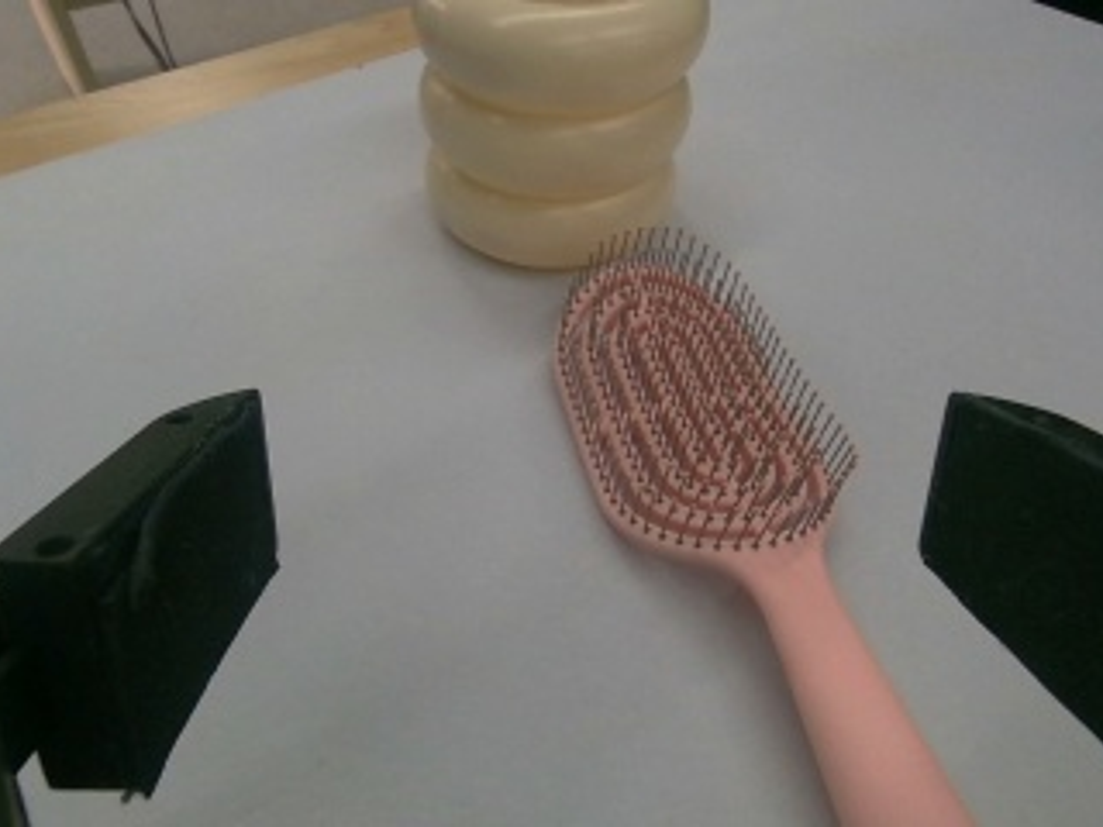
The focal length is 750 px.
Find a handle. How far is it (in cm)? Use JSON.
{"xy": [887, 783], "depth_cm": 15.9}
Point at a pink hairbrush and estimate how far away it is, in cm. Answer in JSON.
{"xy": [715, 449], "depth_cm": 23.1}
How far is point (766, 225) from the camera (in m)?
0.326
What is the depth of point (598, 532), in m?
0.226
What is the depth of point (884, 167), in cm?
35.7
